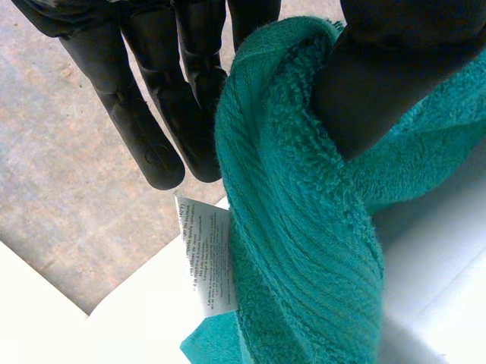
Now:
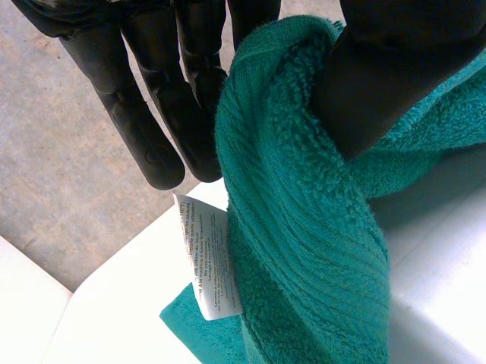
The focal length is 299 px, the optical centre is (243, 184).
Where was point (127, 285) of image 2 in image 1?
[144, 310]
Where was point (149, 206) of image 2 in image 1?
[165, 228]
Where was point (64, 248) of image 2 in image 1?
[81, 270]
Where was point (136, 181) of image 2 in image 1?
[152, 204]
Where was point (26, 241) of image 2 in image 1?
[44, 263]
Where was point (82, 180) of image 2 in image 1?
[100, 203]
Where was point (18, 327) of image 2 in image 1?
[36, 352]
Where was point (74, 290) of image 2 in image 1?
[89, 312]
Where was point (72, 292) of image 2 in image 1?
[88, 314]
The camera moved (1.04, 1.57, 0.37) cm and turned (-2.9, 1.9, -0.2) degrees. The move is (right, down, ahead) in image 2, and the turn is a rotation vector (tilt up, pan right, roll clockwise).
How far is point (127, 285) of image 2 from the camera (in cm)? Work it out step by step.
Match in image 1: (144, 310)
Lens distortion: small
Corrected for the turn = (144, 310) rotated by (2.9, -1.9, 0.2) degrees = (135, 294)
Disparity in y = 294 − 285 = 9 px, too small to triangulate
Depth by eye ≈ 49.4 cm
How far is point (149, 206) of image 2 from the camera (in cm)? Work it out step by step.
Match in image 1: (165, 228)
Lens distortion: small
Corrected for the turn = (165, 228) rotated by (2.9, -1.9, 0.2) degrees = (155, 213)
Disparity in y = 213 − 206 = 7 px, too small to triangulate
Depth by eye ≈ 68.1 cm
